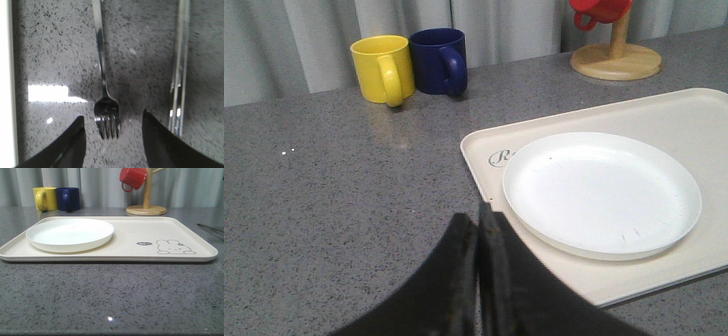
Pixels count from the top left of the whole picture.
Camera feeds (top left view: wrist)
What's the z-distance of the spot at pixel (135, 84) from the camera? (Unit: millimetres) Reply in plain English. In camera coordinates, the spot at pixel (135, 84) has a depth of 170 mm.
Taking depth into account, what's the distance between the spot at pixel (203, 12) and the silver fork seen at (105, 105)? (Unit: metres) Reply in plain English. Going straight from the spot at pixel (203, 12) to the silver fork seen at (105, 105) covers 0.125 m.
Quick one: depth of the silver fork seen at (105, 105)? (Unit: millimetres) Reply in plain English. The depth of the silver fork seen at (105, 105) is 168 mm.
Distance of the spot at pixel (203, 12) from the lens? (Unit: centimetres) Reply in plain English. The spot at pixel (203, 12) appears at a camera distance of 15.9 cm.
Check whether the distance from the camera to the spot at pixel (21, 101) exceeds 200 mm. no
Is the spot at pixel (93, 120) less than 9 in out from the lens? yes
